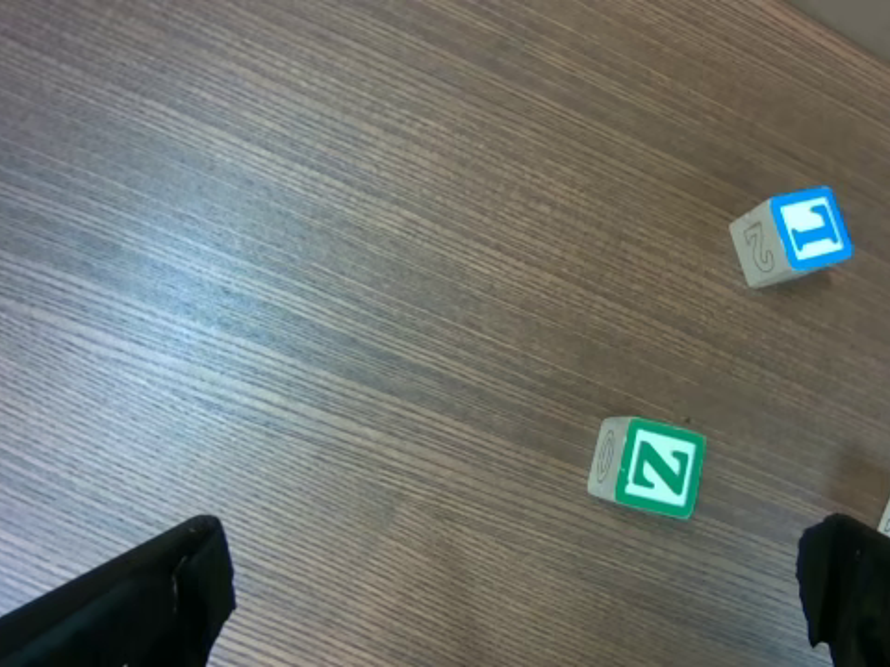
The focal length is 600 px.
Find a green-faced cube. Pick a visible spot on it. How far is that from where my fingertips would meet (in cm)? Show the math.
Where the fingertips would meet: at (521, 548), depth ~ 9.5 cm
Green-faced cube: at (646, 465), depth ~ 20.8 cm
Forward = object depth - fingertip depth = 20.8 - 9.5 = 11.3 cm
Right of the fingertips ~ 4.2 cm
Down from the fingertips ~ 1.1 cm
Straight-line distance = sqrt(forward**2 + right**2 + down**2) = sqrt(11.3**2 + 4.2**2 + 1.1**2) = 12.1 cm
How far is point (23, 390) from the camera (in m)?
0.204
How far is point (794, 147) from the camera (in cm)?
28.2
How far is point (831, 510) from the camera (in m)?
0.253
